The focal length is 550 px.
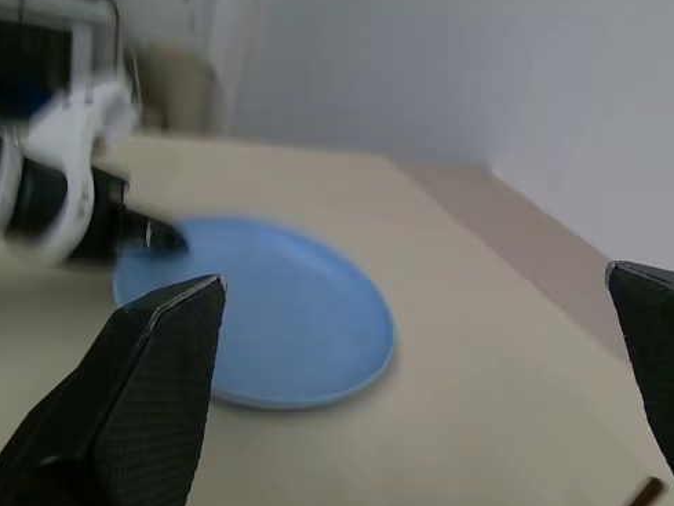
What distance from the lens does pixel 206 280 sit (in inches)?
3.76

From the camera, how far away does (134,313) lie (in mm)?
76

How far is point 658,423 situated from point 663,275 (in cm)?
2.4

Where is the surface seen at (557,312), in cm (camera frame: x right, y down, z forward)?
(22.2, 5.9, 53.6)

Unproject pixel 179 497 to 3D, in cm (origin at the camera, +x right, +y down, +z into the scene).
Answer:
(-2.3, 3.5, 8.0)

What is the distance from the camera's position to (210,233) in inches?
18.41

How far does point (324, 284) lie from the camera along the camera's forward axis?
1.483 feet

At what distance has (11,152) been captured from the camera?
0.290 metres

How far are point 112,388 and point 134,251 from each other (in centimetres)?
33.4

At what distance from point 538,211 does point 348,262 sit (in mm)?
406

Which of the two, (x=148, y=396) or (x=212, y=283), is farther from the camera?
(x=212, y=283)

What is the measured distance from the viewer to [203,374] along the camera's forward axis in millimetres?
90

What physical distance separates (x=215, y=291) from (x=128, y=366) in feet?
0.105

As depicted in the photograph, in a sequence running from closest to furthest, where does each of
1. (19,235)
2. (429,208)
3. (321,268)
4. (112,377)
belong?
1. (112,377)
2. (19,235)
3. (321,268)
4. (429,208)

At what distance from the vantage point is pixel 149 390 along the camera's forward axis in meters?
0.070

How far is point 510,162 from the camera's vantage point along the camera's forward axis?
82.2 centimetres

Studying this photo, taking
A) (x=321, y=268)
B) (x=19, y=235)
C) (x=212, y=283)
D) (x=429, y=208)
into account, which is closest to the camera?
(x=212, y=283)

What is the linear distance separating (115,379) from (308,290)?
376mm

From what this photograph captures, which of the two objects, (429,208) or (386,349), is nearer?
(386,349)

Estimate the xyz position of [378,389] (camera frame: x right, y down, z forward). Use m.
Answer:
(0.029, 0.093, 0.371)

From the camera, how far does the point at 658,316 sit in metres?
0.082

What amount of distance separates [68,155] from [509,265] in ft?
1.491

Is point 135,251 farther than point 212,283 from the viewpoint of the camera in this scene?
Yes
